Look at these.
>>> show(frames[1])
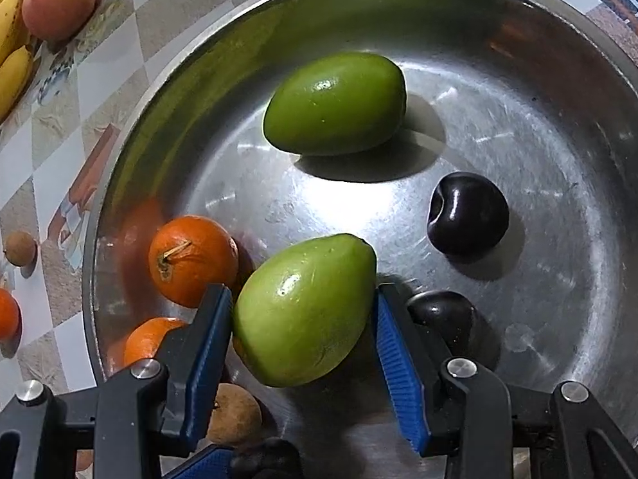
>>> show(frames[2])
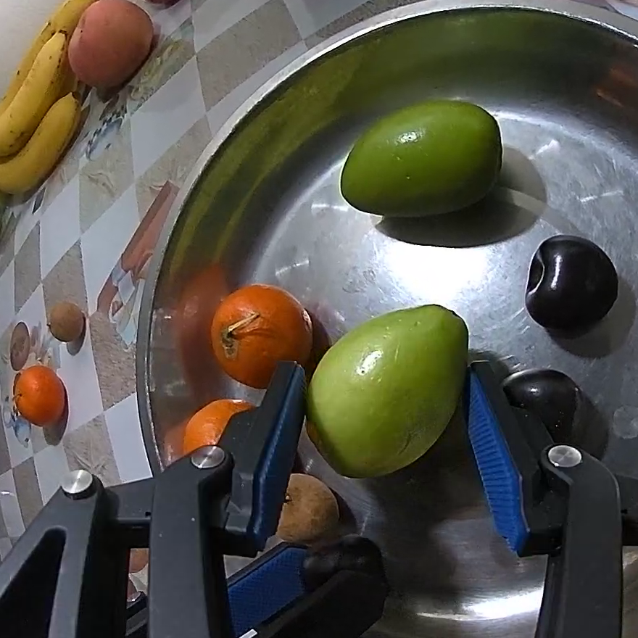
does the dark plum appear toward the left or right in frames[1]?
Right.
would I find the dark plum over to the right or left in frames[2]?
Right.
